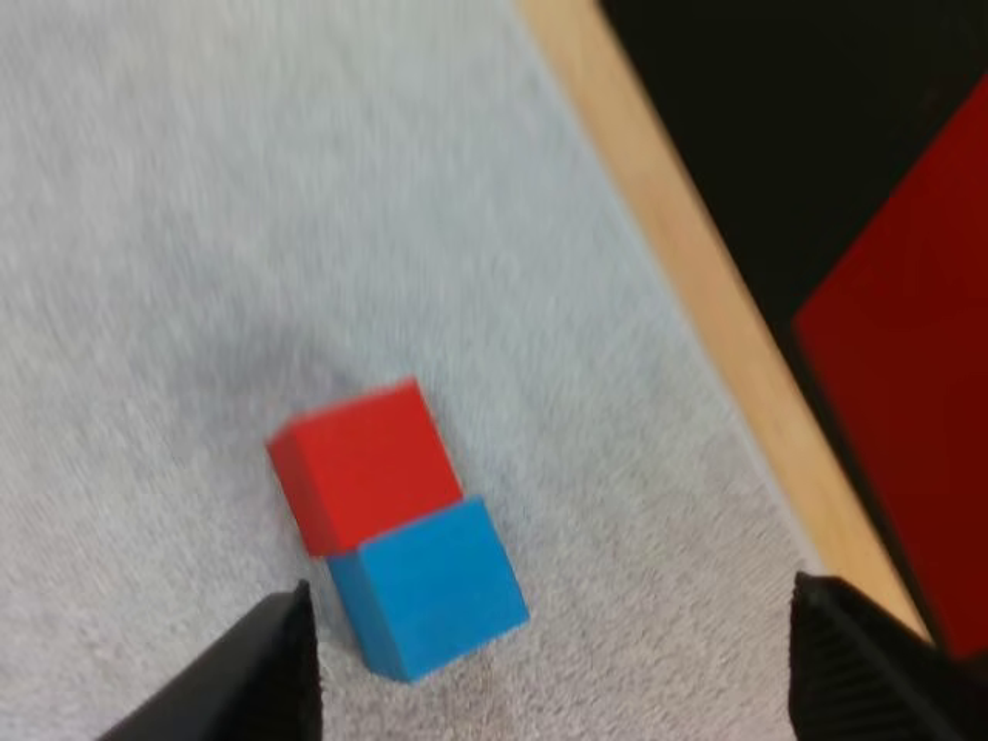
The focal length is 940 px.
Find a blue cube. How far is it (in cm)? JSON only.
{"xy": [426, 590], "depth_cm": 25.6}
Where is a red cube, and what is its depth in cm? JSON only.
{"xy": [362, 466], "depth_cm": 25.8}
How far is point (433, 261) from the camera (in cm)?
32.3
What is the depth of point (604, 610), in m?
0.32
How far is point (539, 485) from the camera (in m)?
0.32
